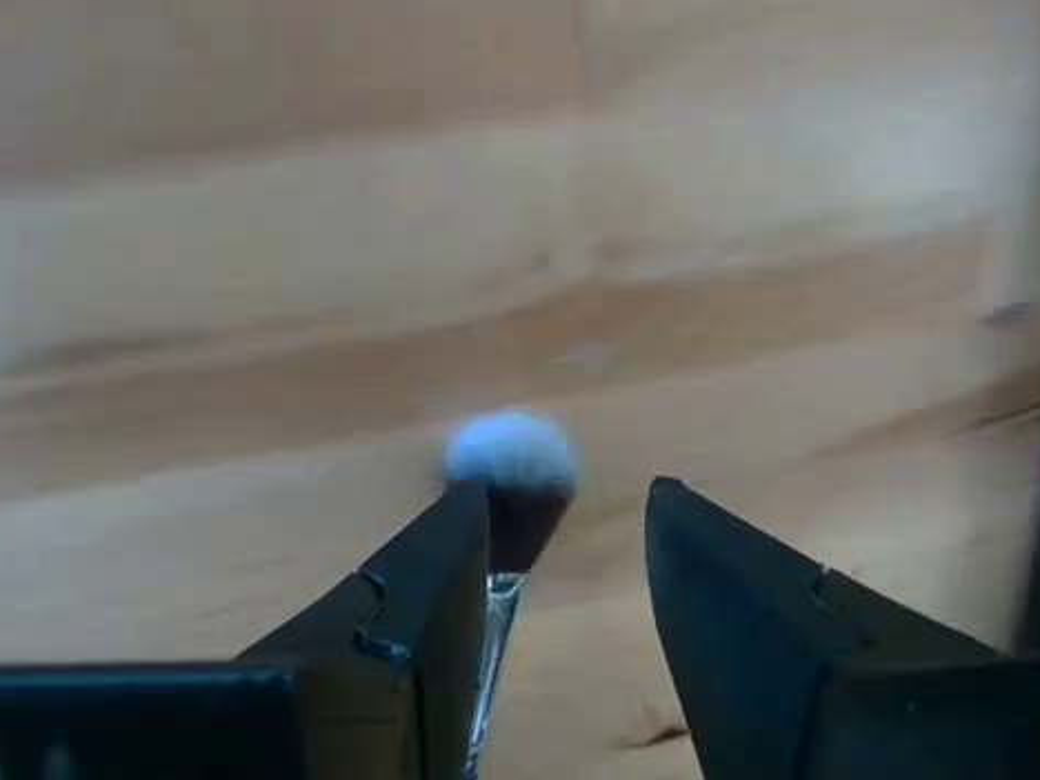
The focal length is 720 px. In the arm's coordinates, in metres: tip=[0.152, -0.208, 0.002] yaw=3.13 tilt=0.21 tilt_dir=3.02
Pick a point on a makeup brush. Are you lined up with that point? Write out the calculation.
Makeup brush: pixel (512, 450)
Spot straight below the gripper: (550, 449)
Offset right in the picture ~ -0.007 m
Offset up in the picture ~ 0.001 m
Picture right, in the arm's axes = (cos(yaw), sin(yaw)) = (cos(3.13), sin(3.13)) = (-1.000, 0.012)
Picture up, in the arm's axes = (-sin(yaw), cos(yaw)) = (-0.012, -1.000)
Move = offset right * picture right + offset up * picture up = -0.007 * (-1.000, 0.012) + 0.001 * (-0.012, -1.000) = (0.007, -0.001) m
Target = tip + move = (0.152, -0.208) + (0.007, -0.001) = (0.159, -0.209) m
Distance to move = sqrt(0.007**2 + (-0.001)**2) = 0.007 m
Lined up (within 0.02 m)? 0.007 < 0.02, so yes
